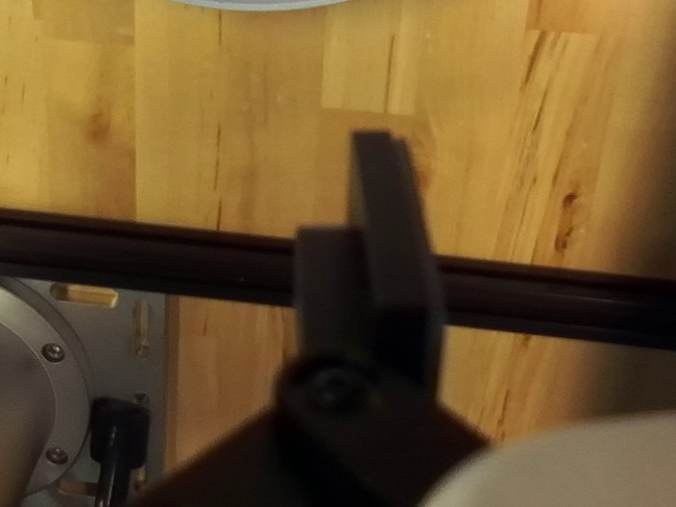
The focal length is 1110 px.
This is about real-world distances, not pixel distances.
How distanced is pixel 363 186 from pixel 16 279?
35.0cm

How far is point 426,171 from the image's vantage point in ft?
1.396

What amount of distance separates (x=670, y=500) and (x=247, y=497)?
0.039 meters

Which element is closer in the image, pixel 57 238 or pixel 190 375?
pixel 57 238

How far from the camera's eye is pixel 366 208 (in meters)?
0.125

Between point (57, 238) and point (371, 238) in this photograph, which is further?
point (57, 238)

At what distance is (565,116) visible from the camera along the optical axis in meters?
0.411

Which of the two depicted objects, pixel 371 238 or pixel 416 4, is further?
pixel 416 4

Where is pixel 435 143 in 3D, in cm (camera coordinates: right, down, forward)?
(3.6, -4.2, 42.0)

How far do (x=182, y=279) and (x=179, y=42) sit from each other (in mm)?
93

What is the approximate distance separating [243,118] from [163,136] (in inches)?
1.29

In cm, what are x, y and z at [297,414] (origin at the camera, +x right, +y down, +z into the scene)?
(-0.4, 1.5, 10.1)

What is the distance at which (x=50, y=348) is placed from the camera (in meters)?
0.464

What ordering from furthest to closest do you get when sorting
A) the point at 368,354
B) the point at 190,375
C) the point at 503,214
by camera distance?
the point at 190,375 → the point at 503,214 → the point at 368,354

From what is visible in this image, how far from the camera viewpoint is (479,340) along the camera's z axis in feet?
1.505

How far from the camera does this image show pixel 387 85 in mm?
409

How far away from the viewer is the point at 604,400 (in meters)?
0.469

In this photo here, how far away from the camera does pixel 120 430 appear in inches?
19.04

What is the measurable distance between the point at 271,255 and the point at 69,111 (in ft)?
0.320

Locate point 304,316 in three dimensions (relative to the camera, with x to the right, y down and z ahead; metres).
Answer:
(-0.004, 0.007, 0.122)

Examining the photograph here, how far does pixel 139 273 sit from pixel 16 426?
0.075 meters

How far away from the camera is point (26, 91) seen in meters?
0.417

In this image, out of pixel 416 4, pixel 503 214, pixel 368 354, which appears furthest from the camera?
pixel 503 214
